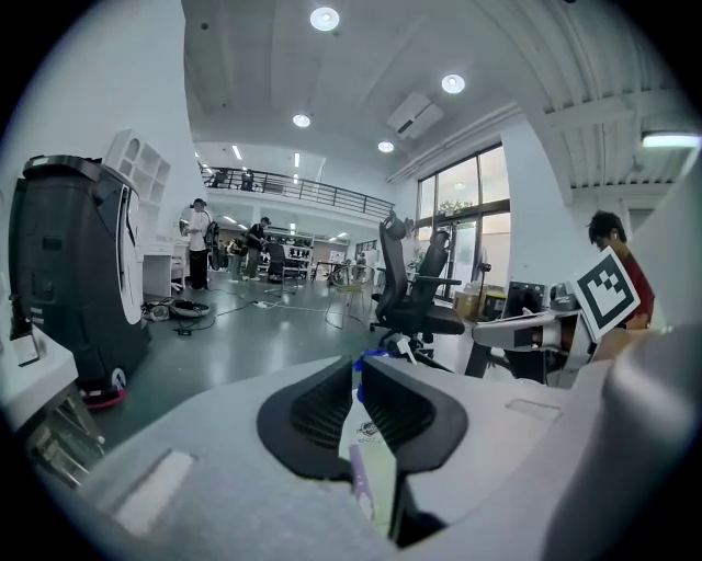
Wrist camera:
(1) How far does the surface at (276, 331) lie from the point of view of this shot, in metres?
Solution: 1.471 metres
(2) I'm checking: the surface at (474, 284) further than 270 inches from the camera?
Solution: nope
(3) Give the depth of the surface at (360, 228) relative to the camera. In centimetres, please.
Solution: 633.9 centimetres
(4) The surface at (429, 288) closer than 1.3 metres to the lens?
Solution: yep
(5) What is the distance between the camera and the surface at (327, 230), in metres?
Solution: 6.568 metres
